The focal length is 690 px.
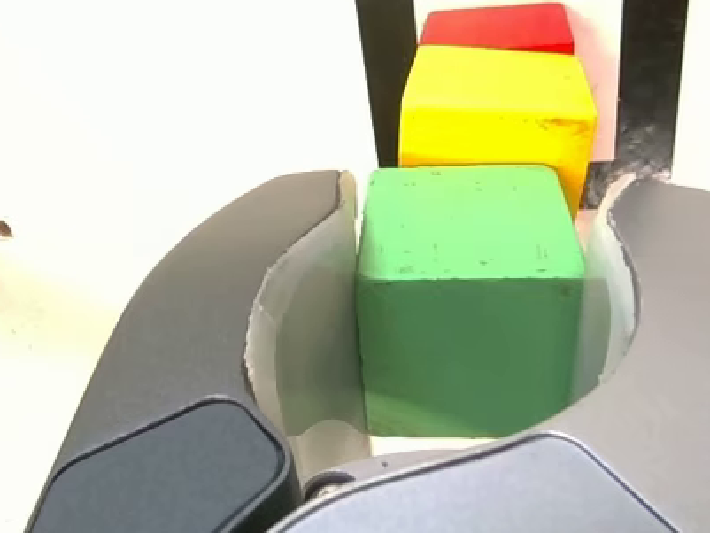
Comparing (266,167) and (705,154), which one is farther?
(266,167)

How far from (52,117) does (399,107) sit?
131mm

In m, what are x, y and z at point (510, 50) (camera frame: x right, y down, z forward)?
(0.039, -0.054, 0.172)

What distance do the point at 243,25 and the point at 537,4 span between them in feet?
0.306

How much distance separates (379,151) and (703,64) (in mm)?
105

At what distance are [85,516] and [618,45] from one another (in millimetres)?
198

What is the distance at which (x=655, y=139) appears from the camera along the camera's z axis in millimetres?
221

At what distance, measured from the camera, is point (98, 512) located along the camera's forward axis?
0.065 m

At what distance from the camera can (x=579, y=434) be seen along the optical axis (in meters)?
0.062

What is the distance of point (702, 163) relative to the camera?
0.223 meters

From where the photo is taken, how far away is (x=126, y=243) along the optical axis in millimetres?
284

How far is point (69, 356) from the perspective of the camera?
1.079 ft

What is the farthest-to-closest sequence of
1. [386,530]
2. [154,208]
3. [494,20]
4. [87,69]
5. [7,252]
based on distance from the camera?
[7,252] > [154,208] > [87,69] > [494,20] > [386,530]

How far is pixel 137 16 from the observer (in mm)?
228

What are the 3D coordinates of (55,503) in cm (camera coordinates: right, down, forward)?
(-2.9, 2.3, 6.6)

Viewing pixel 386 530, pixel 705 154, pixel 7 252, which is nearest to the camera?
pixel 386 530

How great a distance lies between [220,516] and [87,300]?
0.264 m

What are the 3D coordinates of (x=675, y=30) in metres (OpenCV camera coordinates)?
(0.095, -0.070, 0.202)

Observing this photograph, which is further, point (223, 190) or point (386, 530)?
point (223, 190)

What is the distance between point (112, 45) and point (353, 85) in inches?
3.34

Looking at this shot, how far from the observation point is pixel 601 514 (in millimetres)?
56

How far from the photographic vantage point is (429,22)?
205 mm

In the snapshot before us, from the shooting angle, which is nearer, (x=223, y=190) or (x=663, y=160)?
(x=663, y=160)
